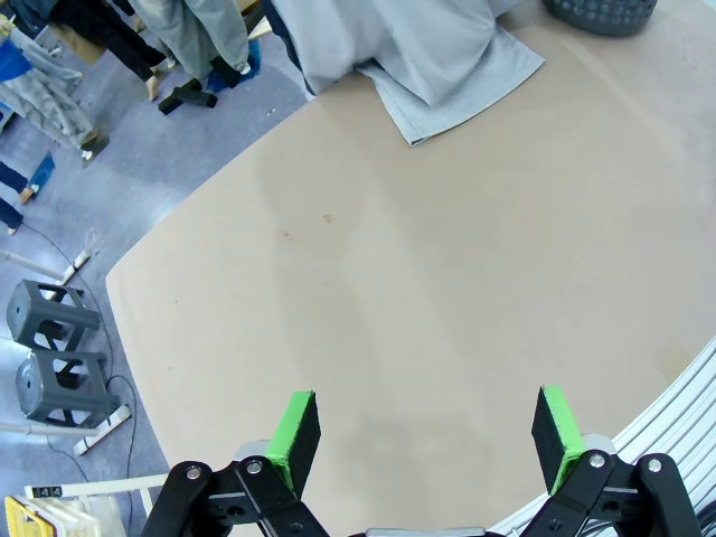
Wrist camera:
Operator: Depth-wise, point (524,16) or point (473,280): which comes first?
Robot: point (473,280)
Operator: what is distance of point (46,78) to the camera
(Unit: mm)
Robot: 1717
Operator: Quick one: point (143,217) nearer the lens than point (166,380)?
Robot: no
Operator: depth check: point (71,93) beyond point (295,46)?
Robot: yes
